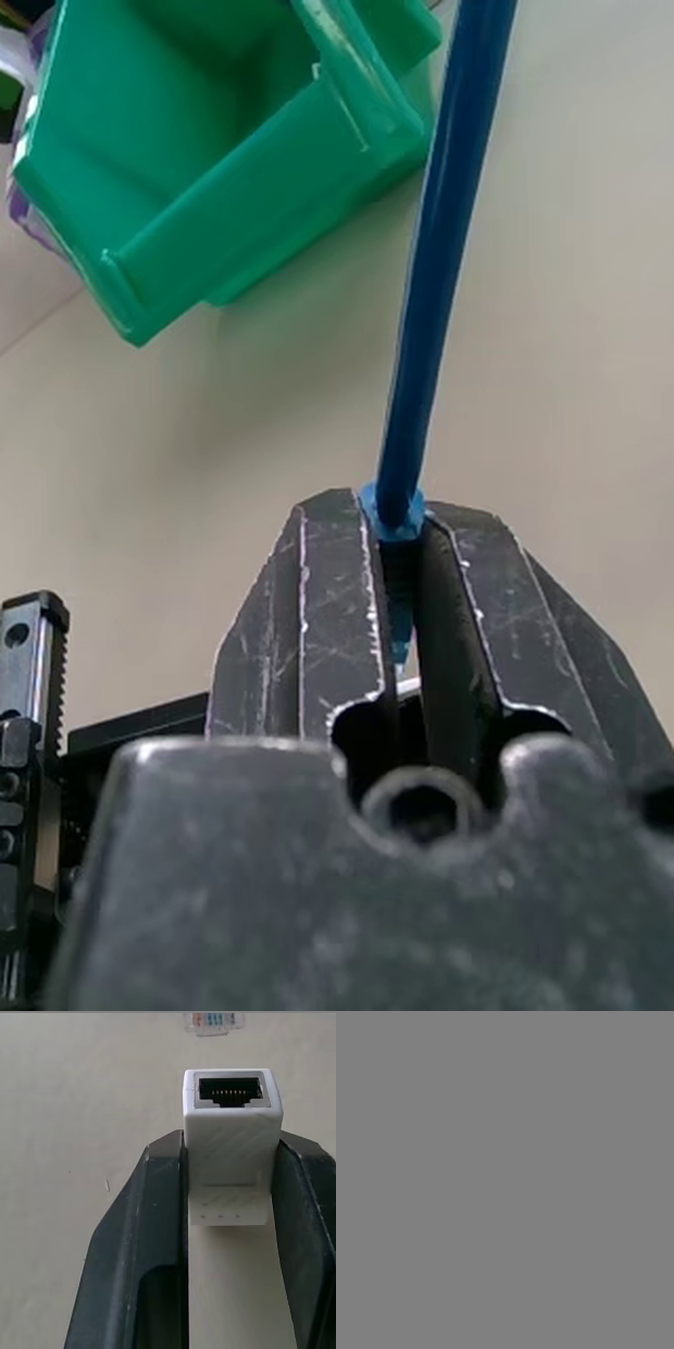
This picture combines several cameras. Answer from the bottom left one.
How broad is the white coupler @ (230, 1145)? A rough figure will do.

0.02 m

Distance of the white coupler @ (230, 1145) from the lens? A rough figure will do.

0.09 m

